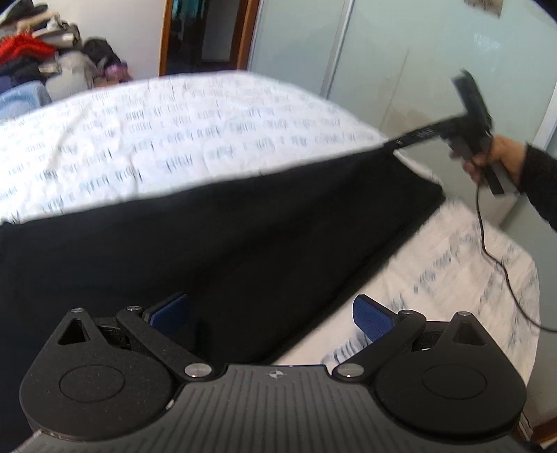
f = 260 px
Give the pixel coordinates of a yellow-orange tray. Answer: I can't spot any yellow-orange tray.
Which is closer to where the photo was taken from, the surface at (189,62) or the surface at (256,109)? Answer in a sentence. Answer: The surface at (256,109) sits closer.
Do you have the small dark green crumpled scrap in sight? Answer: no
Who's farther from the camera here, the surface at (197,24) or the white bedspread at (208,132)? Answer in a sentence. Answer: The surface at (197,24) is more distant.
